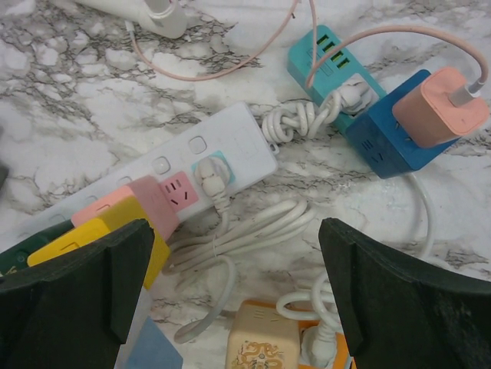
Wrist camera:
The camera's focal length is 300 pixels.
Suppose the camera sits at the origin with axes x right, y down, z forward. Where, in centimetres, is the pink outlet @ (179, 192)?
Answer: (-6.8, 0.6, 30.2)
